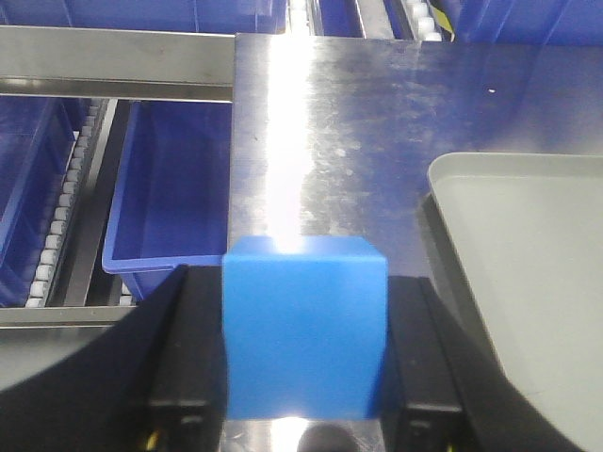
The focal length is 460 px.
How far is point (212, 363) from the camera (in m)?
0.08
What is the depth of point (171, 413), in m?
0.08
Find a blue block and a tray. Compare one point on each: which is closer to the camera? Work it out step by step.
Blue block: pixel (306, 303), depth ≈ 9.4 cm
Tray: pixel (522, 217), depth ≈ 33.6 cm
Depths: 9.4 < 33.6
Closer to the camera: blue block
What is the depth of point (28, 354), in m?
1.05
